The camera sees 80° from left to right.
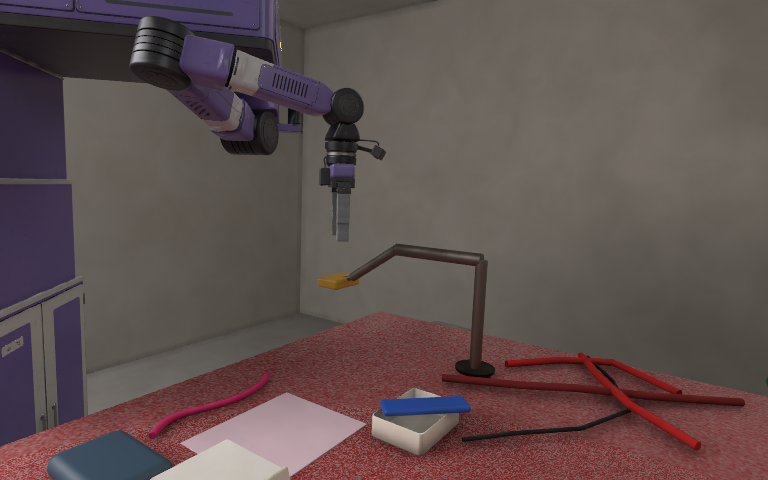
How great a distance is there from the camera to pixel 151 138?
122.94 inches

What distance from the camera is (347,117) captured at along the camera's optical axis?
92.2cm

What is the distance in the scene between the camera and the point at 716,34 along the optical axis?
2.527 metres

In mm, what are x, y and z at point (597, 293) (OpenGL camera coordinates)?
(1390, -348, -2968)

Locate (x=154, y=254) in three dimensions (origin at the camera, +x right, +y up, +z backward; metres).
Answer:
(-1.620, -0.102, -3.219)

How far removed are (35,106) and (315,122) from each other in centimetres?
315.5

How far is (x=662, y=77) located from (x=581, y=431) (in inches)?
96.43

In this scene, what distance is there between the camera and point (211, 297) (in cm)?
364.4

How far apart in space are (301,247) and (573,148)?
258.9cm

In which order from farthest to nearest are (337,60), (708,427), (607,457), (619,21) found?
(337,60) → (619,21) → (708,427) → (607,457)

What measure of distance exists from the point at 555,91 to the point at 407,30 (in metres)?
1.302

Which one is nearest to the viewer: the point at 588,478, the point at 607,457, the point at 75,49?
the point at 588,478

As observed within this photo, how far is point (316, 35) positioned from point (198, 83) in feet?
11.944

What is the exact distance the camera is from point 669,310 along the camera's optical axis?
2.750 meters

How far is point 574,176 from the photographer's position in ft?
9.820

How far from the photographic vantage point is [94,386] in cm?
275.9

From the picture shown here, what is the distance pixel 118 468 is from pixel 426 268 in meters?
2.994

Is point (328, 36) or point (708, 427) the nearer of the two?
point (708, 427)

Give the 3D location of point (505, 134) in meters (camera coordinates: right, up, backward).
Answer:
(0.860, 0.747, -3.228)

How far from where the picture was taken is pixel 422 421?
3.501 feet

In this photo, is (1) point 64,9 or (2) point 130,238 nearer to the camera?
(1) point 64,9

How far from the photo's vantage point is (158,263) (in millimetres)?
3250

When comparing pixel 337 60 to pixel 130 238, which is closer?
pixel 130 238
